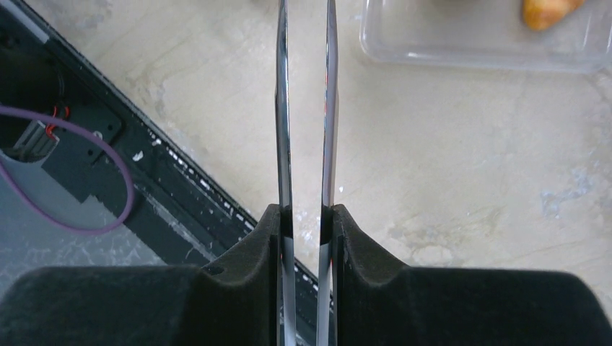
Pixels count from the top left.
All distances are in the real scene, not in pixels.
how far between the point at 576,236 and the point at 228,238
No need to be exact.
39 cm.
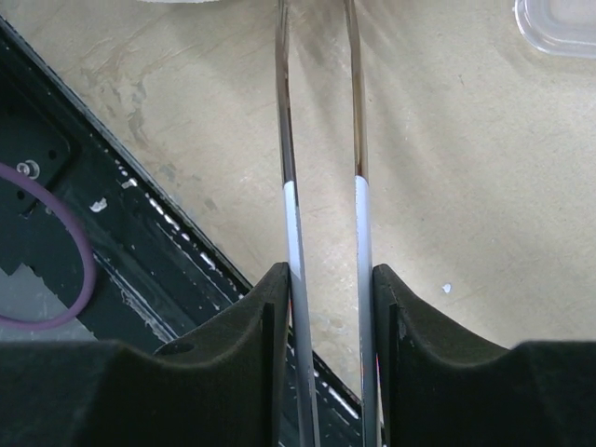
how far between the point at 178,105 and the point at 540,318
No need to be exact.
26 cm.
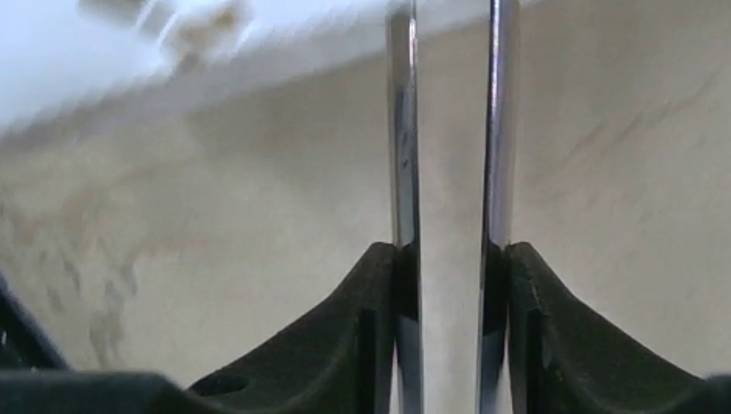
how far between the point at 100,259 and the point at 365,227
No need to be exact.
9 cm.
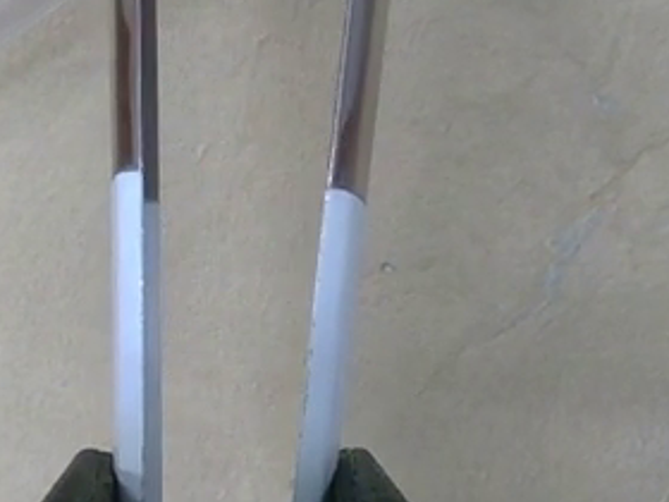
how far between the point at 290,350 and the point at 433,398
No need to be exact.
3 cm.
